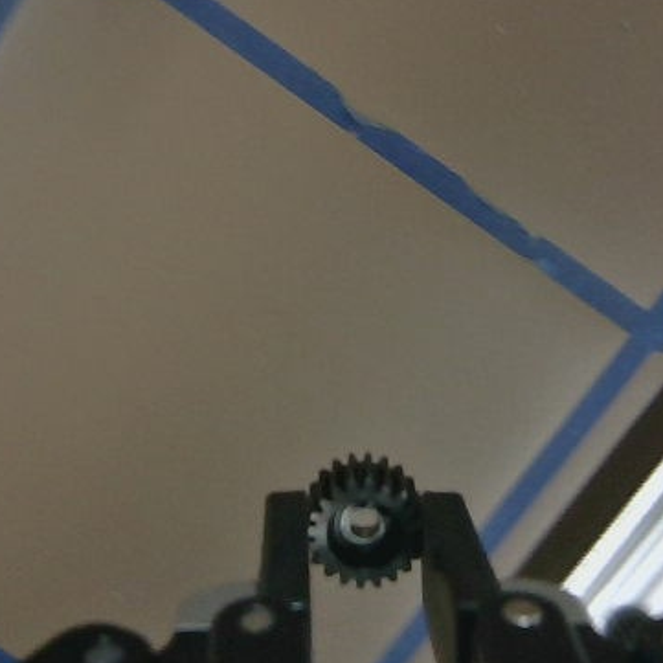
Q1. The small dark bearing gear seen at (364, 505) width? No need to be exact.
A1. Best guess: 2 centimetres.

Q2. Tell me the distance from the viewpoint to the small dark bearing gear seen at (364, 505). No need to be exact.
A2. Its depth is about 15 centimetres.

